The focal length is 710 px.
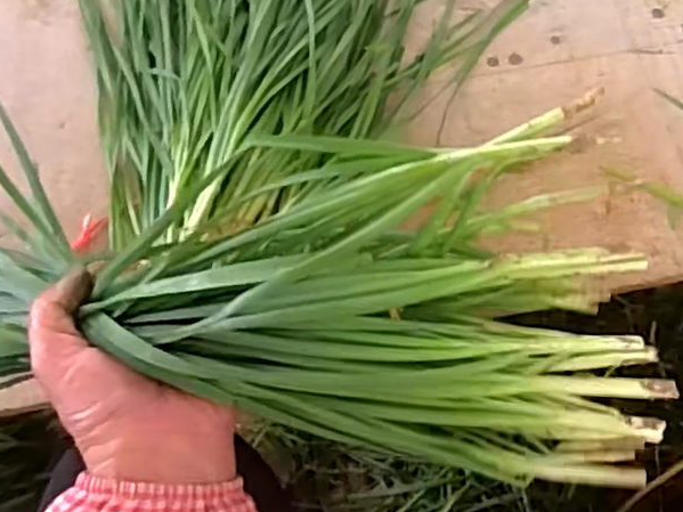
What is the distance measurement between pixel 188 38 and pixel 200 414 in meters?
0.332

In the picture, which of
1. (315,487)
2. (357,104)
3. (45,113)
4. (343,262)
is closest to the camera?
(343,262)

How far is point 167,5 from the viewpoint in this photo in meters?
0.603

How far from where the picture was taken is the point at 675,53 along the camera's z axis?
552mm

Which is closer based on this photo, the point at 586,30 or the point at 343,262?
the point at 343,262

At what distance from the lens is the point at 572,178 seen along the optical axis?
522 mm

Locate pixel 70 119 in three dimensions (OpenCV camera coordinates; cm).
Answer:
(-21.8, -11.4, 62.2)

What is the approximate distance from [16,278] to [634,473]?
12.07 inches

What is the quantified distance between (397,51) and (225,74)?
153mm

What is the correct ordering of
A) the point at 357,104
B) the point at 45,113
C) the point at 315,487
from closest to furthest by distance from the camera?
the point at 357,104
the point at 45,113
the point at 315,487

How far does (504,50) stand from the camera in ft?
1.913

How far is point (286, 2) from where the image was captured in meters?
0.562

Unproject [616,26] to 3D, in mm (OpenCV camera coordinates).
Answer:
(238, -199, 575)

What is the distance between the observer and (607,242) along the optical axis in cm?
50.1

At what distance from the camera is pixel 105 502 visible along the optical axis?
31.0 cm

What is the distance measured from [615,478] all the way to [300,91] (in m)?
0.336

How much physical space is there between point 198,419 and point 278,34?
32.1 cm

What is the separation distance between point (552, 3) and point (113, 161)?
15.34 inches

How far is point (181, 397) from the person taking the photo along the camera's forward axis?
33.4cm

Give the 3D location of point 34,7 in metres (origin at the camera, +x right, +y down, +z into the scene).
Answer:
(-0.268, -0.224, 0.677)

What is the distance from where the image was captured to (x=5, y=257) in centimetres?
39.7

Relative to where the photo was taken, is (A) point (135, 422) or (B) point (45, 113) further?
(B) point (45, 113)

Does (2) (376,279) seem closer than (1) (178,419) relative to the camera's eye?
Yes
